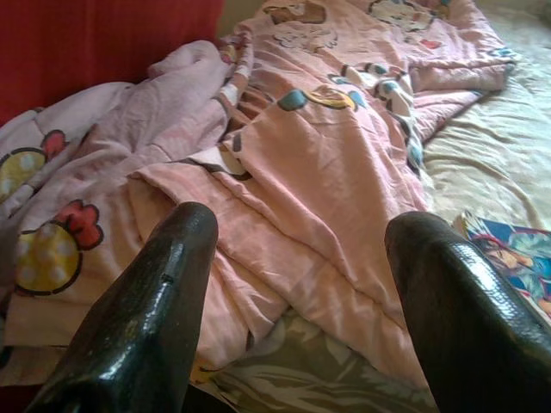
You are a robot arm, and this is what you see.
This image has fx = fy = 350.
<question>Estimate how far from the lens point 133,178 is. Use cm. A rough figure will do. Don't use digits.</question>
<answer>thirty-four centimetres</answer>
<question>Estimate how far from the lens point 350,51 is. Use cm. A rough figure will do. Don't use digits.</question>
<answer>seventy-six centimetres</answer>
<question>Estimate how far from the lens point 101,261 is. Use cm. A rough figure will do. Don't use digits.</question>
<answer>thirty-two centimetres</answer>
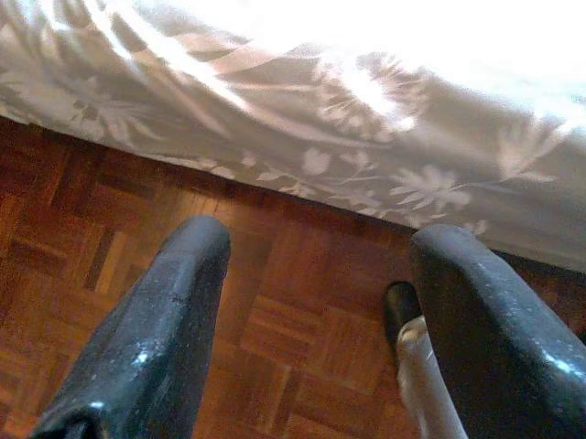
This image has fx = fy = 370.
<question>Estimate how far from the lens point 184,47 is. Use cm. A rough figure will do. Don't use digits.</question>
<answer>thirty centimetres</answer>
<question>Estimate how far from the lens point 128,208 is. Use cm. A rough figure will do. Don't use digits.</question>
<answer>seventy-six centimetres</answer>
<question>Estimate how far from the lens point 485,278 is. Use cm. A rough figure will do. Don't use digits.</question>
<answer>seven centimetres</answer>
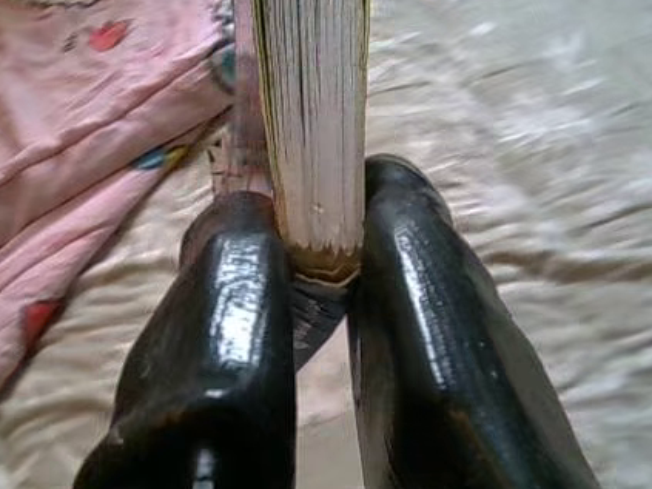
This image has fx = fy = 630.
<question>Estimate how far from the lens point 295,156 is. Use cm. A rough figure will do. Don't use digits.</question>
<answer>seven centimetres</answer>
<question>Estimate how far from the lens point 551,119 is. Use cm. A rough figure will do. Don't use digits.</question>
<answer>fifty-eight centimetres</answer>
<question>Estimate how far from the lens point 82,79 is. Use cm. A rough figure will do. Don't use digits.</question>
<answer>seventy centimetres</answer>
